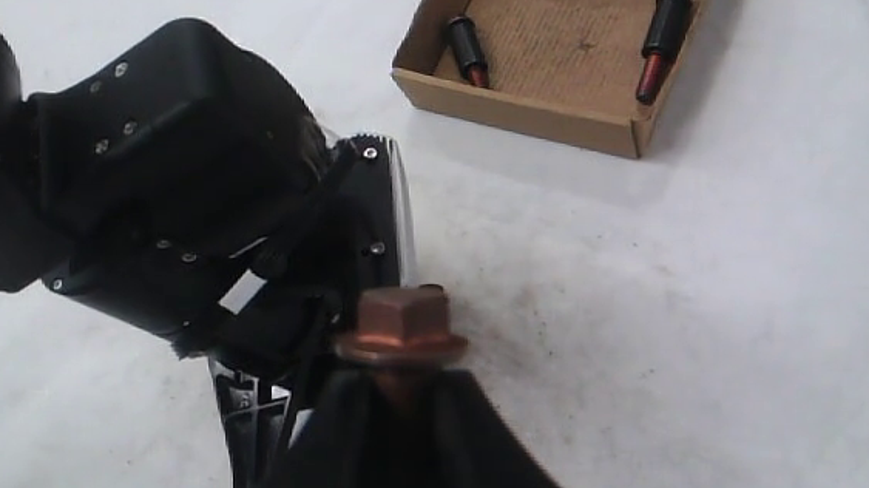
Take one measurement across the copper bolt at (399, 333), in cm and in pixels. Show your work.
Real size ~ 1.2 cm
Opposite edges: (399, 288), (399, 366)
Size in the image = 366 - 288 = 78 px
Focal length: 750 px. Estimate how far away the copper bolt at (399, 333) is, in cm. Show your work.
Distance = focal length * real size / size in the image = 750 * 1.2 / 78 = 11.5 cm
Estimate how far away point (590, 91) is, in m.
0.449
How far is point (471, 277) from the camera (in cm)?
42.4
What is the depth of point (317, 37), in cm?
55.0
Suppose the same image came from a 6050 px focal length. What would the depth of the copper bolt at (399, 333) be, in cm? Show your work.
Distance = focal length * real size / size in the image = 6050 * 1.2 / 78 = 93.1 cm
